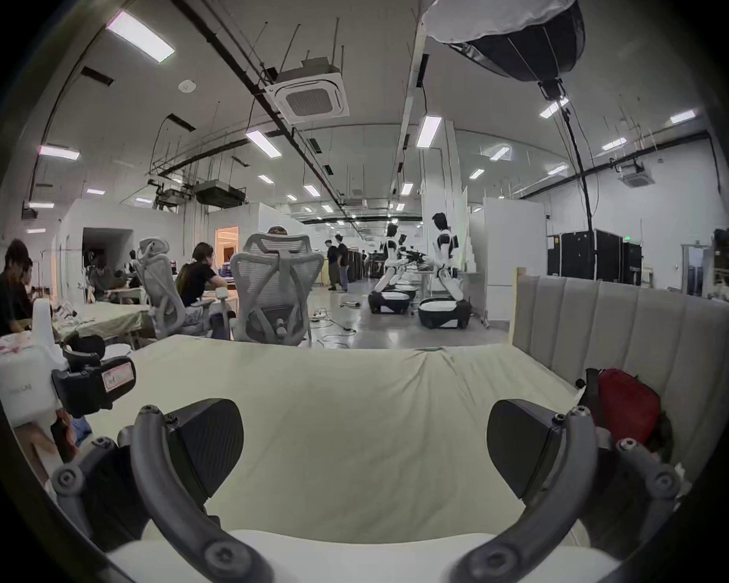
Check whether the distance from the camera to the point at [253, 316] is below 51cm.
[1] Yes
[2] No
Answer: [2] No
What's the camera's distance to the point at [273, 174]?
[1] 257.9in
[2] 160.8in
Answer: [1] 257.9in
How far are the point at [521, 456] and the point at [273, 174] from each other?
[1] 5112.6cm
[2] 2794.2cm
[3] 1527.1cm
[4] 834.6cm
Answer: [4] 834.6cm
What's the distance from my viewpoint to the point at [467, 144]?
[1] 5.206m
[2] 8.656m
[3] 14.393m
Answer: [1] 5.206m
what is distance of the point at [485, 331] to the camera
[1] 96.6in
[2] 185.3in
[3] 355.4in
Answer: [1] 96.6in
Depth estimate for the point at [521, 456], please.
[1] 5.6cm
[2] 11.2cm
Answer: [1] 5.6cm
